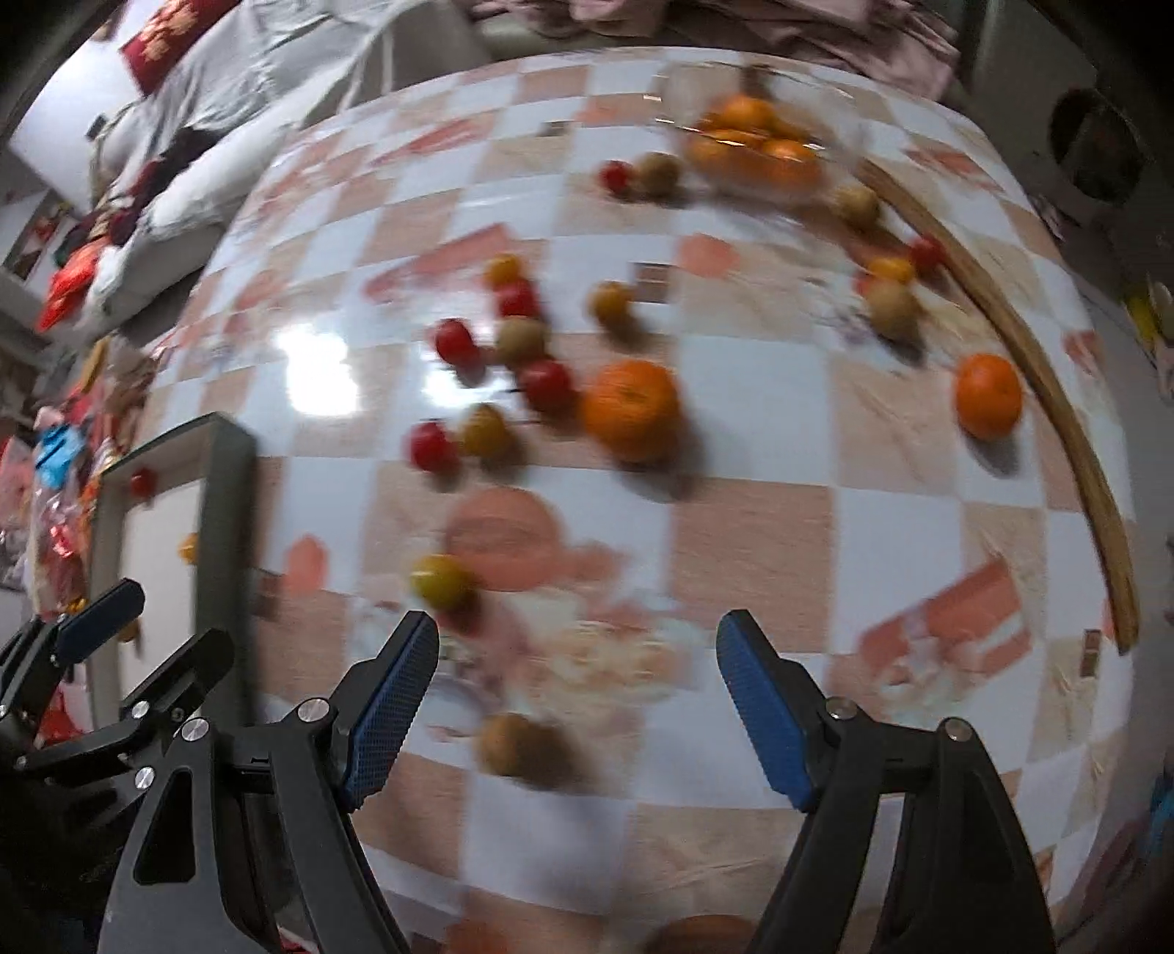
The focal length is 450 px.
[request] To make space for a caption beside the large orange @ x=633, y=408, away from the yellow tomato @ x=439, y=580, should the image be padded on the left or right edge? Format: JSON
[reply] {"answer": "right"}
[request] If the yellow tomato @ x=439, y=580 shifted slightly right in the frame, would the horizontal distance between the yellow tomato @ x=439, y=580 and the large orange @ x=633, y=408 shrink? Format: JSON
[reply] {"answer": "yes"}
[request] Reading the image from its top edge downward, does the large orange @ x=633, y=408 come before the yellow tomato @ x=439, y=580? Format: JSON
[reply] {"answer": "yes"}
